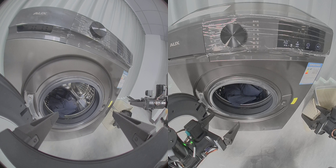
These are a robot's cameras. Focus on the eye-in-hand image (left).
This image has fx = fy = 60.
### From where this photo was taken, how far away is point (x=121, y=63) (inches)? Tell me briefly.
Relative to the camera, point (x=121, y=63) sits at a depth of 9 in.

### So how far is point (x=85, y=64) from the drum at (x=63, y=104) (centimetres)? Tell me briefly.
The vector from point (x=85, y=64) to the drum at (x=63, y=104) has a length of 41 cm.

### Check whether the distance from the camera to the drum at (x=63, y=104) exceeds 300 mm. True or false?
true

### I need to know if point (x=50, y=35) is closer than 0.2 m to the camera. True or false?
true

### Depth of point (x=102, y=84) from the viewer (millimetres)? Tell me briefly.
The z-distance from the camera to point (x=102, y=84) is 260 mm.

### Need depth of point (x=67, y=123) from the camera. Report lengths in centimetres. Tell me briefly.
The distance between the lens and point (x=67, y=123) is 31 cm.

